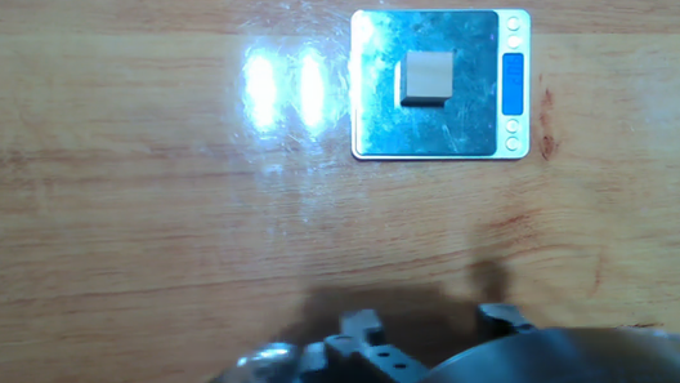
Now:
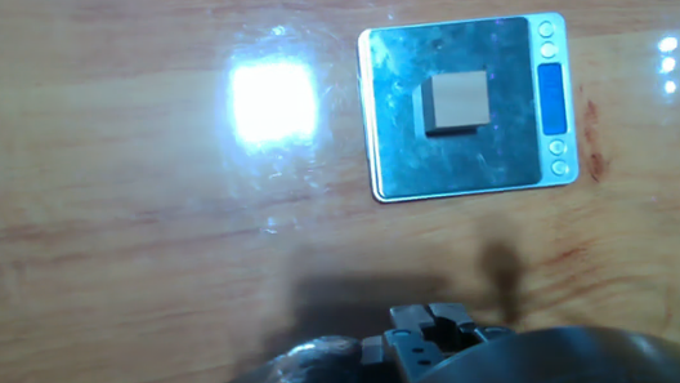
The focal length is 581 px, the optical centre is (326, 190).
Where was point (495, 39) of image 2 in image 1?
[467, 28]
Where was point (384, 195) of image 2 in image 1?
[361, 153]
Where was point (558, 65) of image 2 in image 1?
[521, 55]
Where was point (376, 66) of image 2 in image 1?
[364, 42]
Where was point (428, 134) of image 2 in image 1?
[402, 104]
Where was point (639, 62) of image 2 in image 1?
[594, 60]
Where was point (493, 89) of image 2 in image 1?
[462, 71]
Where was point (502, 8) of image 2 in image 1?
[478, 2]
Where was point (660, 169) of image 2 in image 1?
[602, 154]
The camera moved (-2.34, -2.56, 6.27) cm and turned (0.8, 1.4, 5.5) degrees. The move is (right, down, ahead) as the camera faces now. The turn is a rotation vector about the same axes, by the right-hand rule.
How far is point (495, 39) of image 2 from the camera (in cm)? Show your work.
Match in image 1: (467, 28)
Lens distortion: small
With the camera's turn undone = (467, 28) rotated by (-0.8, -1.4, -5.5) degrees = (436, 26)
Disparity in x = 436 − 495 = -59 px
Pixels from centre = 436 − 326 = 110 px
Depth = (focal length × move right − pixels from centre × move ahead) ÷ disparity = (581 × (-2.34) − 110 × 6.27) ÷ (-59) = (-1359.54 − 689.7) ÷ (-59) = -2049.24 ÷ (-59) = 34.7 cm
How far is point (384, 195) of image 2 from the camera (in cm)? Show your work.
Match in image 1: (361, 153)
Lens distortion: small
With the camera's turn undone = (361, 153) rotated by (-0.8, -1.4, -5.5) degrees = (343, 159)
Disparity in x = 343 − 384 = -41 px
Pixels from centre = 343 − 326 = 17 px
Depth = (focal length × move right − pixels from centre × move ahead) ÷ disparity = (581 × (-2.34) − 17 × 6.27) ÷ (-41) = (-1359.54 − 106.59) ÷ (-41) = -1466.13 ÷ (-41) = 35.8 cm
